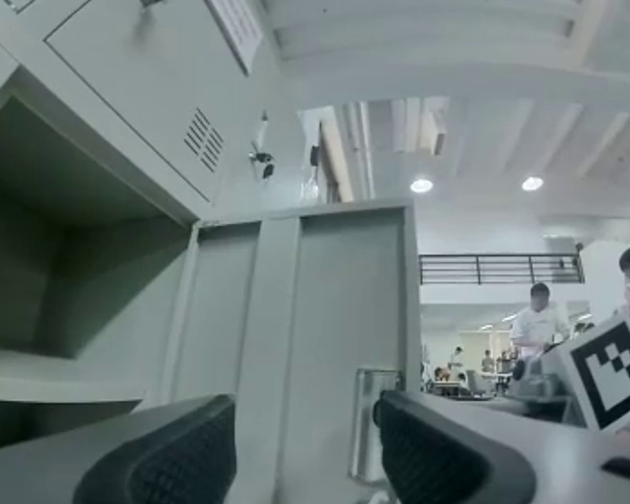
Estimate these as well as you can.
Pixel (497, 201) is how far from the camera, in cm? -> 550.8 cm
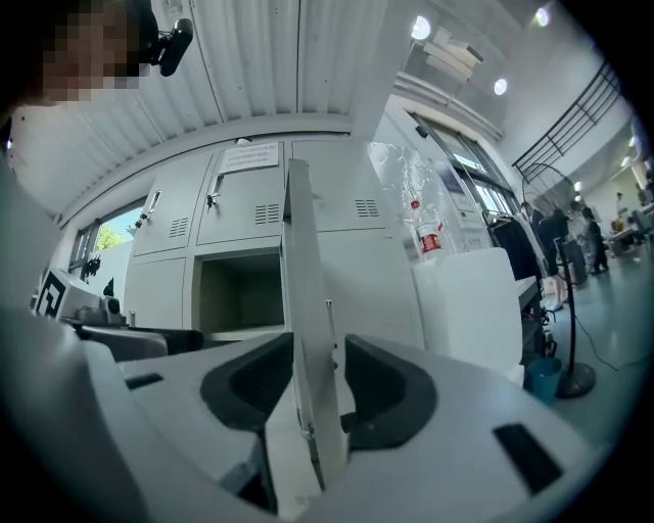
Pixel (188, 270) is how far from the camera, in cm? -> 34.0 cm
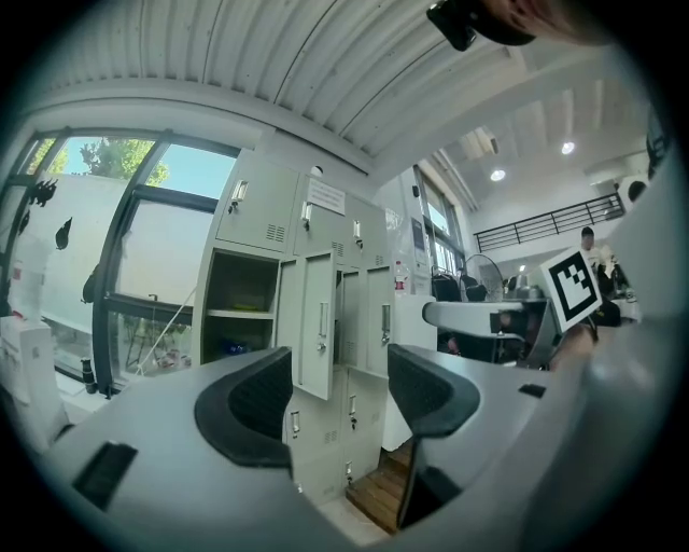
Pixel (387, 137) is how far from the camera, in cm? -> 140.4 cm
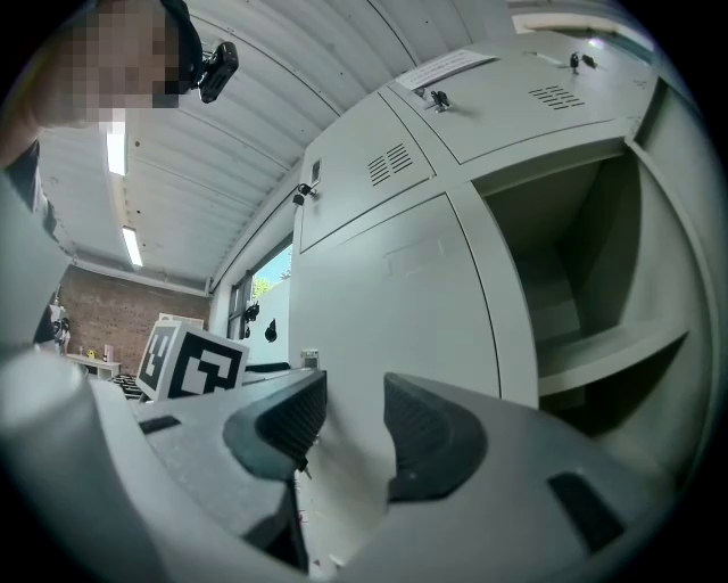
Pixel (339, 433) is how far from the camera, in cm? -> 17.9 cm
